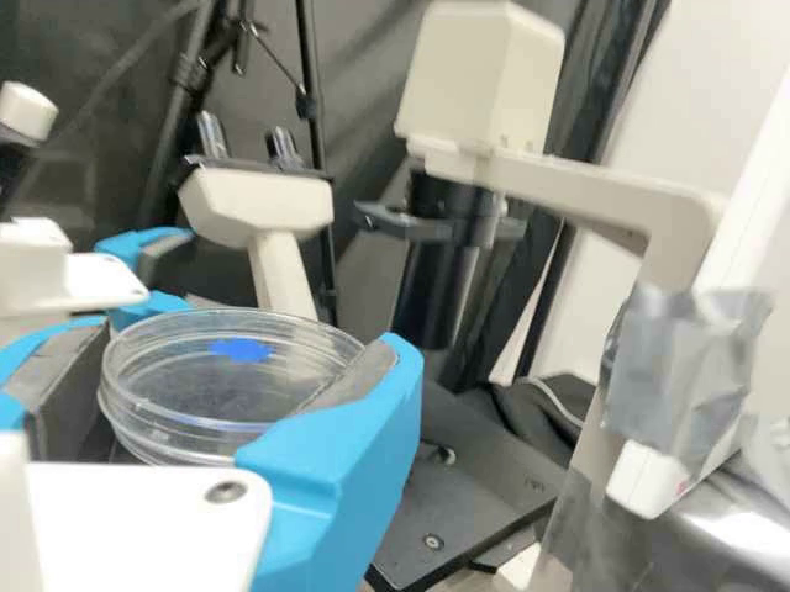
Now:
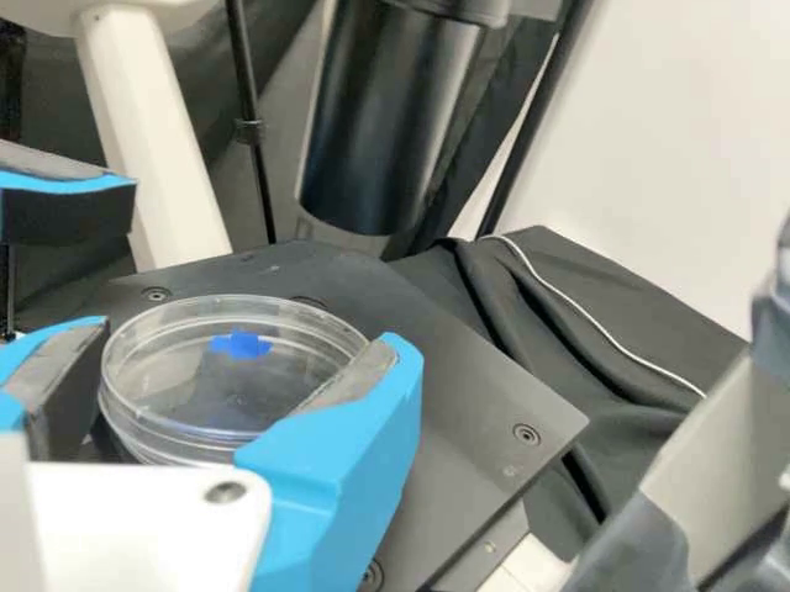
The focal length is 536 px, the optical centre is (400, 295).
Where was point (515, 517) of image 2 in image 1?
[527, 532]
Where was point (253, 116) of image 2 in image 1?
[332, 284]
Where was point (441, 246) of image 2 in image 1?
[482, 388]
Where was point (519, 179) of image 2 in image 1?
[545, 332]
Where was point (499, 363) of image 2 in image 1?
[518, 447]
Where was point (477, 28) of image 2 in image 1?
[478, 248]
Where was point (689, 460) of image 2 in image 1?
[587, 441]
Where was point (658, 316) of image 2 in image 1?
hidden
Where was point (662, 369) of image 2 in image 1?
hidden
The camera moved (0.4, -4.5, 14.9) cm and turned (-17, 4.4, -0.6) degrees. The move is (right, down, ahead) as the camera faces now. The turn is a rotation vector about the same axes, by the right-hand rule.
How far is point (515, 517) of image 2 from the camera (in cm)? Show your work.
Match in image 1: (527, 532)
Lens distortion: small
Corrected for the turn = (527, 532) rotated by (17, -4.4, 0.6) degrees = (474, 358)
Shift in y = 358 - 517 = -159 px
Pixels from centre = 358 - 295 = 63 px
Depth = (focal length * move down - pixels from centre * move ahead) / shift = (536 * (-4.5) - 63 * 14.9) / (-159) = (-2412 - 938.7) / (-159) = -3350.7 / (-159) = 21.1 cm
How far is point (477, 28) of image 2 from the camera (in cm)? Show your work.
Match in image 1: (478, 248)
Lens distortion: small
Corrected for the turn = (478, 248) rotated by (17, -4.4, 0.6) degrees = (442, 80)
Shift in y = 80 - 28 = 52 px
Pixels from centre = 80 - 295 = -215 px
Depth = (focal length * move down - pixels from centre * move ahead) / shift = (536 * (-4.5) - (-215) * 14.9) / 52 = (-2412 - (-3203.5)) / 52 = 791.5 / 52 = 15.2 cm
